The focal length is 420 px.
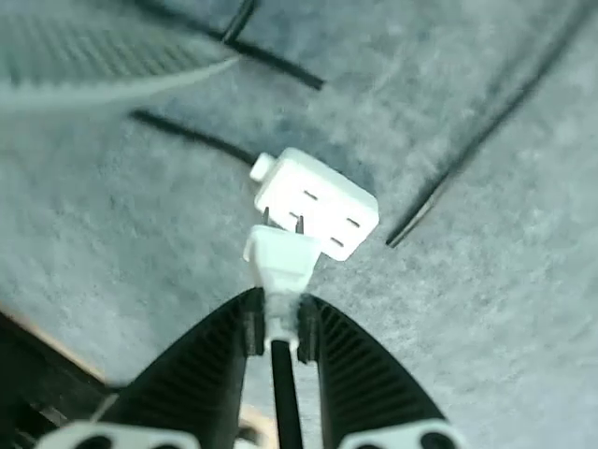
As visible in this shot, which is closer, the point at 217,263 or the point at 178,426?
the point at 178,426

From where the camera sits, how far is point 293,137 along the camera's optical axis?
18.1 cm

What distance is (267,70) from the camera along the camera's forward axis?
169mm

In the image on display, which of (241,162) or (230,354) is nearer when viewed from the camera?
(230,354)

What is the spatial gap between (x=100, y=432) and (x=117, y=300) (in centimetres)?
17.2

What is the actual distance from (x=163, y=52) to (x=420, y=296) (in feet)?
0.55

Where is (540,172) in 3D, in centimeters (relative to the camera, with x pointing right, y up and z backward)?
(9.9, 2.3, -18.2)

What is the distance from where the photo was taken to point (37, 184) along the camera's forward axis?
19.7cm

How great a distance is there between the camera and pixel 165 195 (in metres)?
0.20

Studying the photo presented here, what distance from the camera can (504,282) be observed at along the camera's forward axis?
0.684 ft

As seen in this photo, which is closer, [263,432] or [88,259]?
[88,259]

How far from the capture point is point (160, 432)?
0.07 metres

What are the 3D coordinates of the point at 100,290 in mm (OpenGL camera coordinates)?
(-112, -35, -225)

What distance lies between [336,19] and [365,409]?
136 mm

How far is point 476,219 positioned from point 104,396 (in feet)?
0.79

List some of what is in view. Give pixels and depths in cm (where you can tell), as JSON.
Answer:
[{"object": "white outlet block", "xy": [317, 200], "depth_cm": 17.3}, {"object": "white two-prong plug", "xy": [277, 261]}]

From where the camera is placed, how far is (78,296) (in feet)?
0.75

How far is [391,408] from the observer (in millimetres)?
84
